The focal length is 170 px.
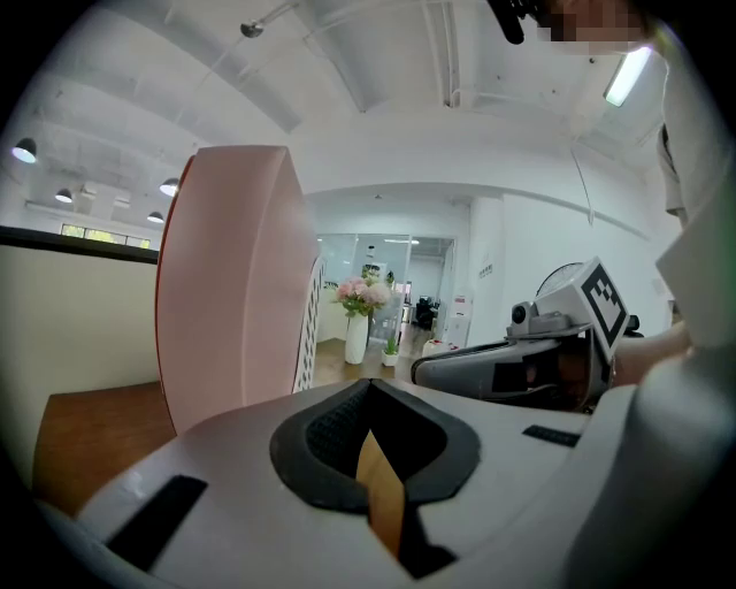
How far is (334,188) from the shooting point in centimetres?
185.5

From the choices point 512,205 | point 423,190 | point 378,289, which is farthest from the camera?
point 423,190

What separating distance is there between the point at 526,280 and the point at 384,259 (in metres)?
2.698

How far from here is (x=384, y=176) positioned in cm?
163.8

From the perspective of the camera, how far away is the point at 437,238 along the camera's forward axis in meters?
3.229

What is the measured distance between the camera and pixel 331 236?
398.3 centimetres

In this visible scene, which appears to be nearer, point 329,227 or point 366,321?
point 366,321

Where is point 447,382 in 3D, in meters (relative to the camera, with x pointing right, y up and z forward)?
(0.054, -0.060, 0.105)

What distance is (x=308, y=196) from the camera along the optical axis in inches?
81.21

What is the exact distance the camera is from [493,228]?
159.7 centimetres

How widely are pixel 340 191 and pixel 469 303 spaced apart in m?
2.279

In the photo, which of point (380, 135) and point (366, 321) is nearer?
point (366, 321)

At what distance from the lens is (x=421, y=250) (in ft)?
12.337

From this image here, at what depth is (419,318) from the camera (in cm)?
393.0

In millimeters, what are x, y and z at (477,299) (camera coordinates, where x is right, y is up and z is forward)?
(1431, -70, 2055)

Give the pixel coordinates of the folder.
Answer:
[231, 277]

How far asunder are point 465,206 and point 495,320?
2.650 meters

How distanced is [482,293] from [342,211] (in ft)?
10.926
